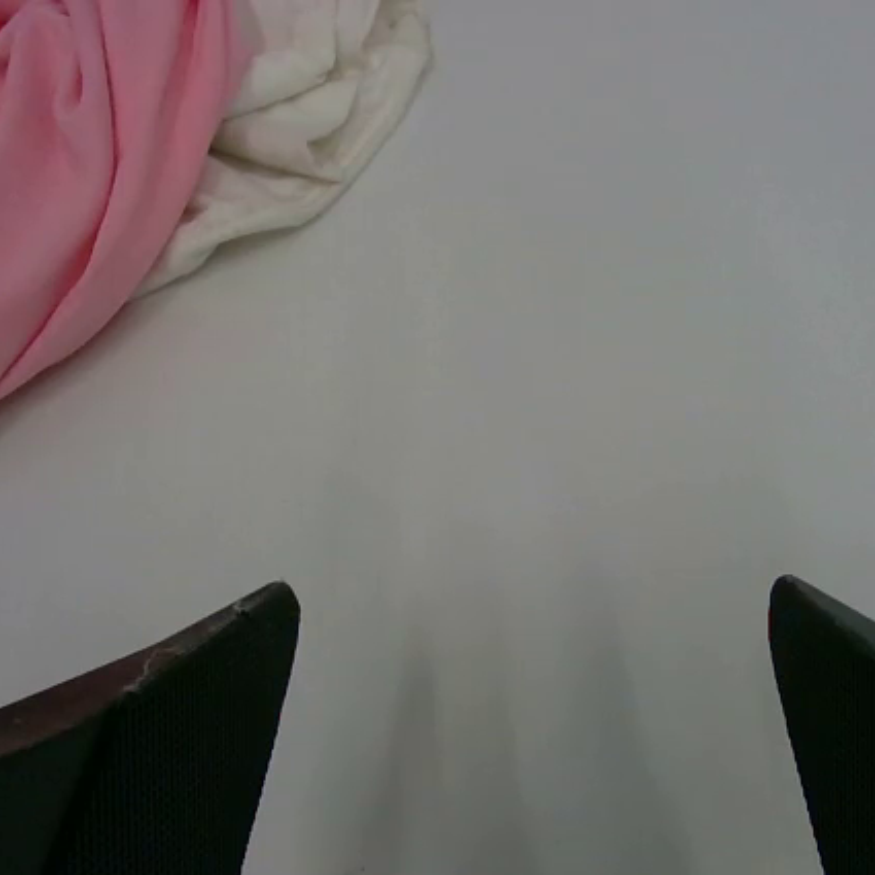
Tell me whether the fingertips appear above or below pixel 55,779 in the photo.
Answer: Above
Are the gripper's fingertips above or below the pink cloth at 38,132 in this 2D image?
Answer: Below
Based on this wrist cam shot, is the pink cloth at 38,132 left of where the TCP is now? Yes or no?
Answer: Yes
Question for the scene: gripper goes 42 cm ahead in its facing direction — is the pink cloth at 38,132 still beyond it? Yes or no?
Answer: No
